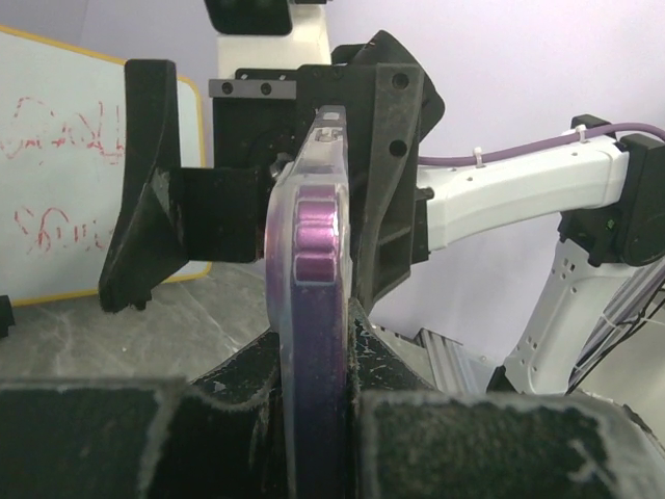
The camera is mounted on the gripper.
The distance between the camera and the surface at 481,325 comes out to 85.6 cm.
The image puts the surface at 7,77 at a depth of 45.5 cm.
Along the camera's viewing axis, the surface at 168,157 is 21.0 cm out.
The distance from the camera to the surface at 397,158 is 19.4 cm.
